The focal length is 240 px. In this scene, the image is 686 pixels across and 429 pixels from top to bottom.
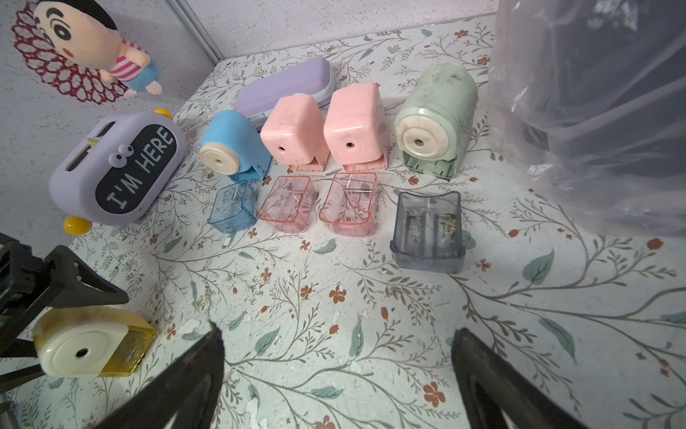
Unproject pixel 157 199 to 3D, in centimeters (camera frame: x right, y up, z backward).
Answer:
(-33.3, 1.9, -43.5)

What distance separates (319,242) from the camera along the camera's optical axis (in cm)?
27.5

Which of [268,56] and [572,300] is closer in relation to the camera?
[572,300]

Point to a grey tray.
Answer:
(426,255)

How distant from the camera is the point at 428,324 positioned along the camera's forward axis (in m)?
0.201

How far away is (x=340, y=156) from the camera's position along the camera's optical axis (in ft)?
0.859

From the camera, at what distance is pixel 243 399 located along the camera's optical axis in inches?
8.70

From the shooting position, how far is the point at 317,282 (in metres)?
0.253

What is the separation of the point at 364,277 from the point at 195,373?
179mm

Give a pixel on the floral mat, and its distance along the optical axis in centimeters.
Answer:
(372, 334), 21.2 centimeters

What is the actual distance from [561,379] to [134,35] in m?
0.877

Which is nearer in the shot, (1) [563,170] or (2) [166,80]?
(1) [563,170]

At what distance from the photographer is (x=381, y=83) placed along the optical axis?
1.225ft

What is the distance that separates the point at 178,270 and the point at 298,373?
22.6cm

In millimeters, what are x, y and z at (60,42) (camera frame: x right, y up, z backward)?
(-482, 269, -412)

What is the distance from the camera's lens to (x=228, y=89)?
55.6cm

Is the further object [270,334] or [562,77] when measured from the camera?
[270,334]

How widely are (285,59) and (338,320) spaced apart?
52.0cm

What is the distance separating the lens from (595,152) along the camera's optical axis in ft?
0.477
